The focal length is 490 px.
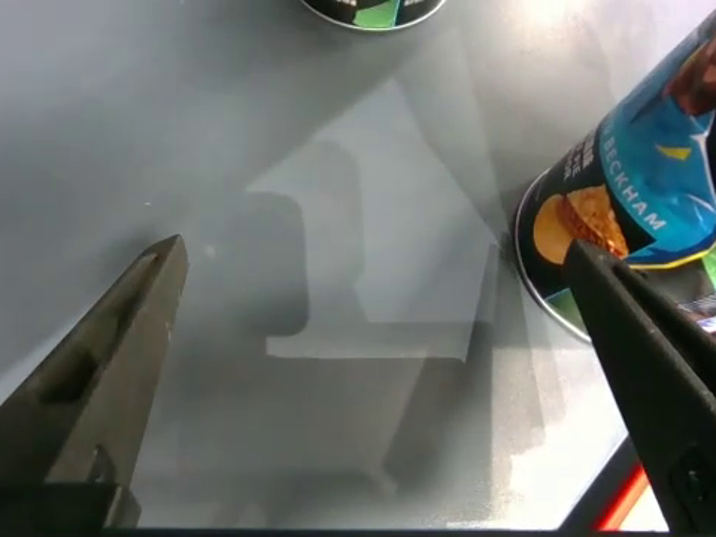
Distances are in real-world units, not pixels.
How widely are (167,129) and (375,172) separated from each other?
0.236ft

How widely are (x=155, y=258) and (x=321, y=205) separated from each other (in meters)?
0.06

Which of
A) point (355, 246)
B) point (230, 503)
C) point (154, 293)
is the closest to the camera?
point (154, 293)

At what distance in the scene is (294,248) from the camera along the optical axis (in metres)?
0.15

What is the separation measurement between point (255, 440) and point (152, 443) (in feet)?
0.09

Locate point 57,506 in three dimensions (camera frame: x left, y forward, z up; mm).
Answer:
(37, 59, -30)

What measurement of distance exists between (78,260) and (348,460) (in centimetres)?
10.0

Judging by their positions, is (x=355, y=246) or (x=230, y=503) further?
(x=355, y=246)

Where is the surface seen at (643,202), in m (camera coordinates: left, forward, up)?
(-0.062, 0.108, 0.014)

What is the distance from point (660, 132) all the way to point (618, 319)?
3.9cm

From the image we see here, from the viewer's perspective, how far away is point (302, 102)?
17.4 centimetres

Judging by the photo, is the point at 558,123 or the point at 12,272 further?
the point at 558,123

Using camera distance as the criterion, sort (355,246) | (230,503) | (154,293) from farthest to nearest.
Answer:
(355,246) > (230,503) > (154,293)

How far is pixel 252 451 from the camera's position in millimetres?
134

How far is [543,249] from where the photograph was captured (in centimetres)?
14.6

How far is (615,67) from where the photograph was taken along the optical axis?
19.2 cm

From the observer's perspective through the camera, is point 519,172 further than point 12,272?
Yes

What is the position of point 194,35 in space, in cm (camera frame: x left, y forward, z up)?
(6.0, 17.9, 8.6)

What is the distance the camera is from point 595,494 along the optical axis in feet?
0.46

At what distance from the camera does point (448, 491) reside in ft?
0.44

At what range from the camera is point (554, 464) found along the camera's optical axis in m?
0.14

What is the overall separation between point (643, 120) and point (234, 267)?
0.11 m

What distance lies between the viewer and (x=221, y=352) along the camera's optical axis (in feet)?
0.47
